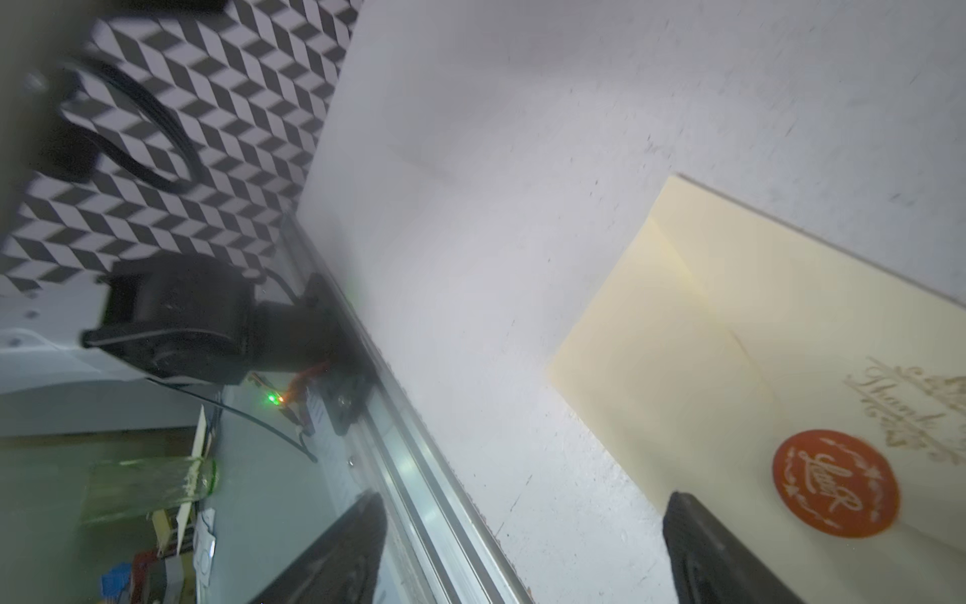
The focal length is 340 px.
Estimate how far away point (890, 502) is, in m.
0.097
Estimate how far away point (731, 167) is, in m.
0.136
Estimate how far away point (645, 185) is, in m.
0.158
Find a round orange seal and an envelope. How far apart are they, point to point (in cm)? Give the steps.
Round orange seal: at (836, 485), depth ≈ 10.5 cm
Envelope: at (742, 338), depth ≈ 12.5 cm
Gap across the image ≈ 4.4 cm
Depth gap = 12.5 − 10.5 = 2.0 cm
Straight-line distance = √(gap across the image² + depth gap²) = √(4.4² + 2.0²) = 4.8 cm
